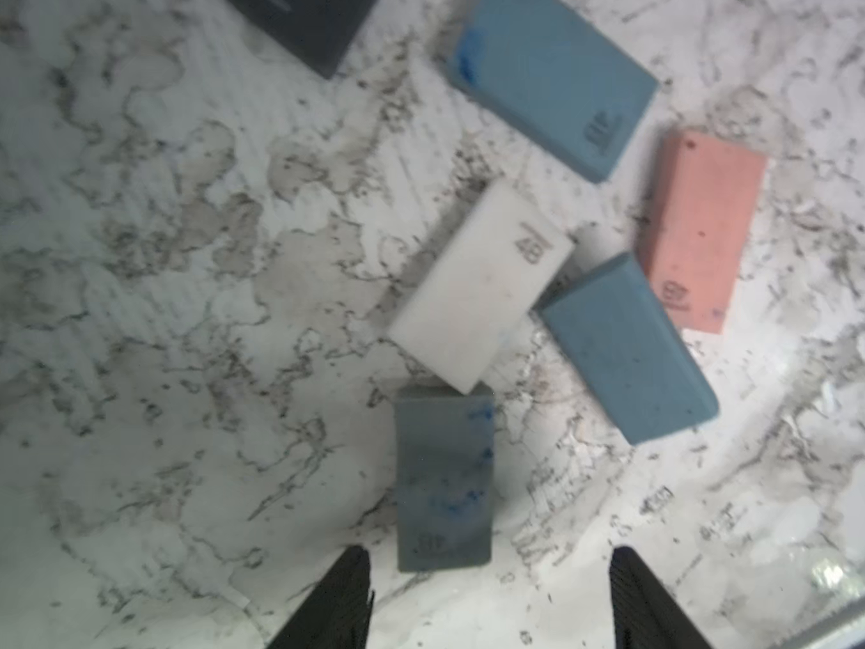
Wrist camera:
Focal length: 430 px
[request] Is the width of the teal-blue eraser @ column 445, row 422 above 1 cm?
[reply] Yep.
[request] Please, the length of the teal-blue eraser @ column 445, row 422, in cm?
[reply] Roughly 4.4 cm.
